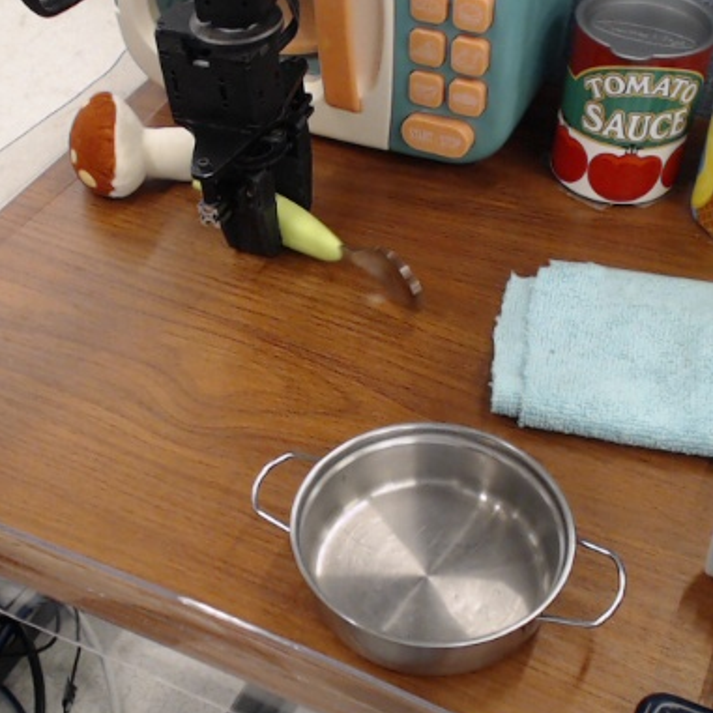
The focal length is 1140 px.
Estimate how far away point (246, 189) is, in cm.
51.3
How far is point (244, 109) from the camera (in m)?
0.50
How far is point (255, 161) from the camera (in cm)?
52.6
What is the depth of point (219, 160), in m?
0.49
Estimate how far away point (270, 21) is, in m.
0.49
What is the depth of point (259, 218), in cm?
52.4
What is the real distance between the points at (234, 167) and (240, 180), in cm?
0.6
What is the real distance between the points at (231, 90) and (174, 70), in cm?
2.8
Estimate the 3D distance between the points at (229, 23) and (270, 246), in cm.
10.8
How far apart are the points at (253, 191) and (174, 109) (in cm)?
5.4
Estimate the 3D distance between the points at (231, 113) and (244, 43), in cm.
3.9
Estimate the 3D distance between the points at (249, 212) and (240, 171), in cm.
2.0
